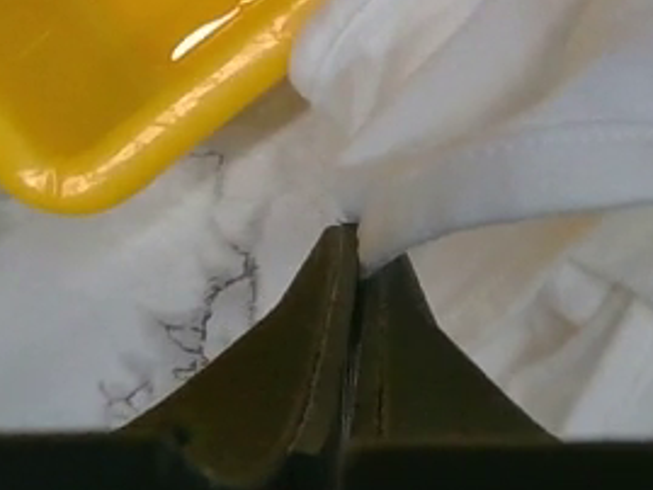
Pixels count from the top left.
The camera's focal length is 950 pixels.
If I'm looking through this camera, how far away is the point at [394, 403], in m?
0.086 m
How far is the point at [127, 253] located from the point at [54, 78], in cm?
6.1 cm
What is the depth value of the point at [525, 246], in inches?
7.6 in
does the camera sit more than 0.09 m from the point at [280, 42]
yep
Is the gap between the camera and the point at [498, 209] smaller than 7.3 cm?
nope
